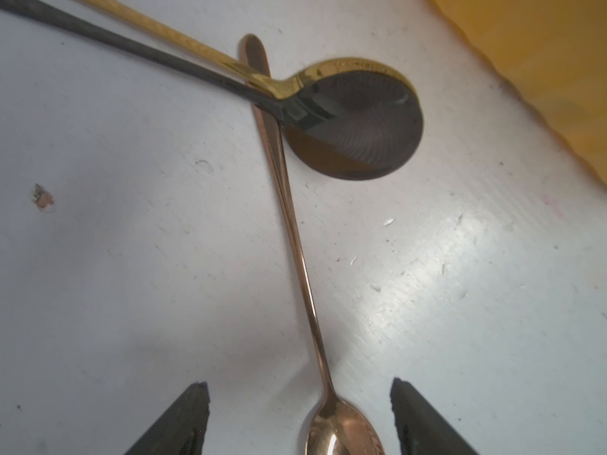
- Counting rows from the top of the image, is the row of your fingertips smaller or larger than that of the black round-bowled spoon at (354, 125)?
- larger
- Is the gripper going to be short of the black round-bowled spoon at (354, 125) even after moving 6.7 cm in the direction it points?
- no
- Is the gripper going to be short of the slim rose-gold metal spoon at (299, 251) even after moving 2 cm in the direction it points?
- yes
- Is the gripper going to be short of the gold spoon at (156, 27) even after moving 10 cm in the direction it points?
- no
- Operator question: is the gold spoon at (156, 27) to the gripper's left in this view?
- yes
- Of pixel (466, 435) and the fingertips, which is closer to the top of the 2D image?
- the fingertips
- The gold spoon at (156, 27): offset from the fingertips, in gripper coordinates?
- left: 5.4 cm, up: 11.5 cm, forward: 7.1 cm
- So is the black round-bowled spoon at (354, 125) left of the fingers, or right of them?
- right
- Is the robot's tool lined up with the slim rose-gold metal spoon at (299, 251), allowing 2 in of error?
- yes
